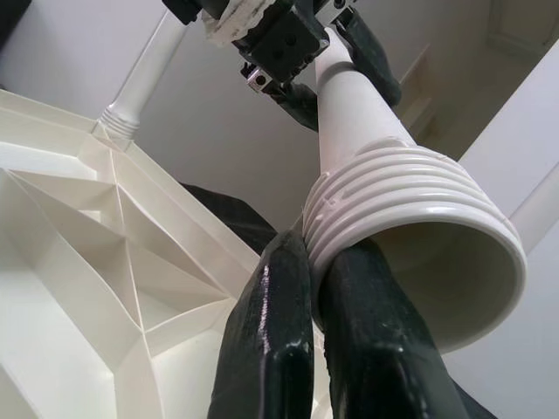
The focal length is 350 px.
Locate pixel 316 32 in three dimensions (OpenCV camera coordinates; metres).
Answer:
(0.018, -0.079, 0.161)

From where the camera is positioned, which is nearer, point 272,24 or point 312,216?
point 312,216

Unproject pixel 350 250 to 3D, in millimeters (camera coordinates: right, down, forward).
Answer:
(14, 9, 70)

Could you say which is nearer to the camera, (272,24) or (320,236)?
(320,236)

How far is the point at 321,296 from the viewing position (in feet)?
0.247

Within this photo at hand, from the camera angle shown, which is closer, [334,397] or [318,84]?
[334,397]

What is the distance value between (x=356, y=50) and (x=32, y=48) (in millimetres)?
1019

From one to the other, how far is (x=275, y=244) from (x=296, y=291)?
0.051ft

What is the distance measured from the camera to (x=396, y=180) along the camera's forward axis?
0.073m

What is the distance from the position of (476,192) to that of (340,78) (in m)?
0.136

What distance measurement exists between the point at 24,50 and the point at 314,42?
1044 mm

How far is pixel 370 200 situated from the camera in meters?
0.073

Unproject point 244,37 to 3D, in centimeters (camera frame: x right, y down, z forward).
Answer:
(-1.6, -7.7, 16.3)

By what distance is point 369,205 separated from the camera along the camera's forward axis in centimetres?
7.1

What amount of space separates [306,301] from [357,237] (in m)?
0.017

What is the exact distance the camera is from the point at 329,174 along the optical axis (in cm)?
8.8

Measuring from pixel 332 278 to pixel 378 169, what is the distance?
2.7 cm

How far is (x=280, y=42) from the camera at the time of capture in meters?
0.164

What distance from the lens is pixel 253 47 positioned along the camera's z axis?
16.7 centimetres

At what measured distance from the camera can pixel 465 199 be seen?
70mm

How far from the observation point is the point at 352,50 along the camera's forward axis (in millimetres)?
191
